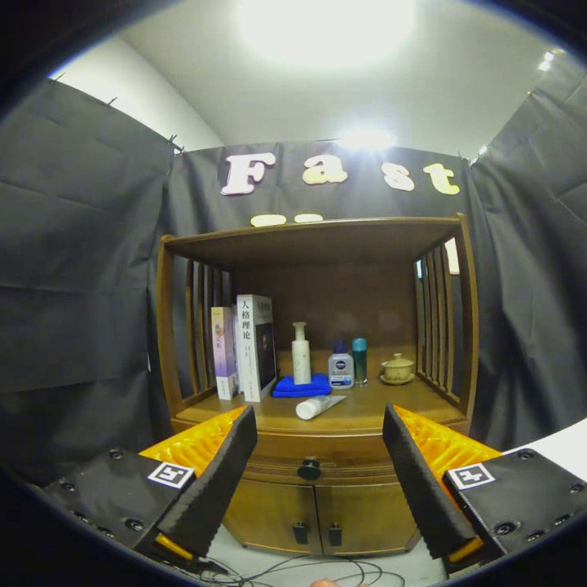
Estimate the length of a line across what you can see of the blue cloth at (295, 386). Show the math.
True size ≈ 12.6 cm
Edges: (274, 388), (329, 383)
Apparent size = √((329 - 274)² + (388 - 383)²) = 55 px
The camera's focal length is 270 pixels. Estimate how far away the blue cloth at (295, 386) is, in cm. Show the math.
Depth = focal length × true size / apparent size = 270 × 12.6 / 55 = 61.9 cm
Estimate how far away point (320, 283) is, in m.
0.758
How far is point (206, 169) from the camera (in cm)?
118.9
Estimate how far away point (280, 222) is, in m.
1.223
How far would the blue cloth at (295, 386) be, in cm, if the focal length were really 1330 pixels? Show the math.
Depth = focal length × true size / apparent size = 1330 × 12.6 / 55 = 304.7 cm
